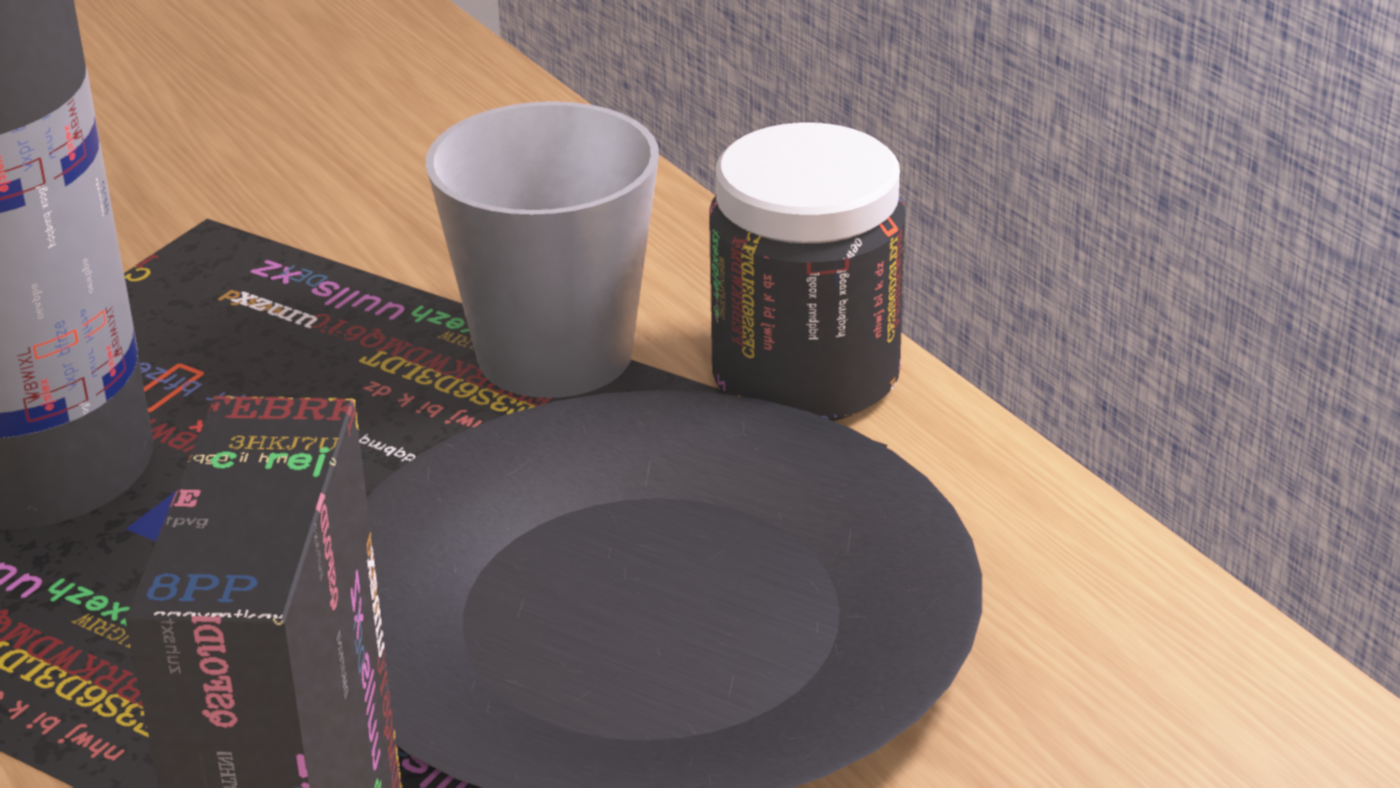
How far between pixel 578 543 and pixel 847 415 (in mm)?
123

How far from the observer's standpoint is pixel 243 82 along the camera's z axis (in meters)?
1.145

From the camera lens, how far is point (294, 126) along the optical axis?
3.632 feet

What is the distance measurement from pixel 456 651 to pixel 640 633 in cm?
6.1

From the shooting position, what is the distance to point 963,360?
4.717 feet

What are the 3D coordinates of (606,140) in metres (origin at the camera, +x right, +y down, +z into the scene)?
(-0.036, -0.098, 0.926)

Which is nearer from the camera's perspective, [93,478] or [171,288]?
[93,478]

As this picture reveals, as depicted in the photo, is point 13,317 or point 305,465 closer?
point 305,465

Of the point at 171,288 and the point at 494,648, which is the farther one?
the point at 171,288

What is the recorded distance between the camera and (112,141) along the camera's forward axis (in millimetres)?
1098

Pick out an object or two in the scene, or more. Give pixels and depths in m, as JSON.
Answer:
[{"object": "cup", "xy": [549, 262], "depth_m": 0.874}, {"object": "plate", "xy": [665, 595], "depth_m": 0.813}]

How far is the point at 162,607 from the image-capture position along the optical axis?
55.9cm

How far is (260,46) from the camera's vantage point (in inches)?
46.33

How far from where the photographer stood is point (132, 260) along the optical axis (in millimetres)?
1010

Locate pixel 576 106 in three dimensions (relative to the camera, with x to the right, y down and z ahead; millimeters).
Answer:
(-48, -111, 926)

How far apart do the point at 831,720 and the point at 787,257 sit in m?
0.186

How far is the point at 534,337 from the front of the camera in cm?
89.9

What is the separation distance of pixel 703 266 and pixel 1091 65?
1.112 feet
